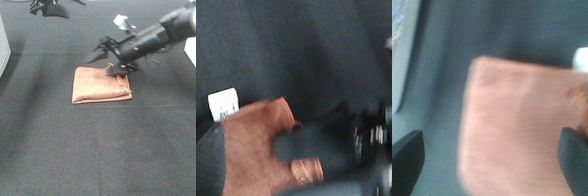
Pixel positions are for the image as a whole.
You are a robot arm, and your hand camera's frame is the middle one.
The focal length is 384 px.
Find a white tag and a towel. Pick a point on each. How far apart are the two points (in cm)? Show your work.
White tag: pixel (222, 105), depth ≈ 34.6 cm
Towel: pixel (251, 189), depth ≈ 33.3 cm
Offset across the image ≈ 7.6 cm
Depth offset = 34.6 − 33.3 = 1.3 cm
Straight-line distance = √(offset across the image² + depth offset²) = √(7.6² + 1.3²) = 7.7 cm
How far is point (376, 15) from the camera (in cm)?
52.5
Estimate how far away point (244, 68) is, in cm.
37.1
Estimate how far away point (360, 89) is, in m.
0.46
